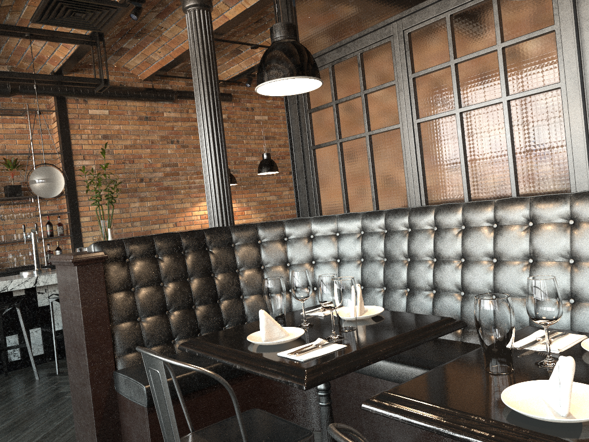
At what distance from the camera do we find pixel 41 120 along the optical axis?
285 inches

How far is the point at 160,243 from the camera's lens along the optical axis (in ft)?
10.3

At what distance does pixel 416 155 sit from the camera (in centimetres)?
343

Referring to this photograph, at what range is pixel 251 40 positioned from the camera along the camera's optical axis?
278 inches

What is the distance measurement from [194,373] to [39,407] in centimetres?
196

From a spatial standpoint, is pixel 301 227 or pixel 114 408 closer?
pixel 114 408

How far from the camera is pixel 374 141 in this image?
3726 millimetres

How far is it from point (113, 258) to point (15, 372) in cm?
289

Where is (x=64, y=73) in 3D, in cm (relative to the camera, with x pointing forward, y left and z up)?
(701, 316, 203)

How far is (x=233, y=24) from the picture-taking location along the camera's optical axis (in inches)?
232

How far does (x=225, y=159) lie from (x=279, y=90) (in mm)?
1734

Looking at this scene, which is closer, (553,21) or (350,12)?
(553,21)

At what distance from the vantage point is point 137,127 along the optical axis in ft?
25.2

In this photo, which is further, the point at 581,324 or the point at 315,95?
the point at 315,95

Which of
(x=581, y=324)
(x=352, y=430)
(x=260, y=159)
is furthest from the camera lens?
(x=260, y=159)

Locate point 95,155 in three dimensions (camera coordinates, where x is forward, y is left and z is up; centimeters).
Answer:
(729, 285, 94)

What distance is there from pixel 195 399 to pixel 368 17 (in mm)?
2788

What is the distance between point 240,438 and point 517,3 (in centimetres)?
264

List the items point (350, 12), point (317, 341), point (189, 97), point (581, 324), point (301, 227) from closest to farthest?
point (317, 341) → point (581, 324) → point (301, 227) → point (350, 12) → point (189, 97)

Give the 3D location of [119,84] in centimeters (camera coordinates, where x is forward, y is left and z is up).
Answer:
(755, 259, 201)

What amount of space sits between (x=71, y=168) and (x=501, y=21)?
19.6 ft

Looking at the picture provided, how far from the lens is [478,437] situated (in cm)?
109

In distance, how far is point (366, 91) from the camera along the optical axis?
3.72m
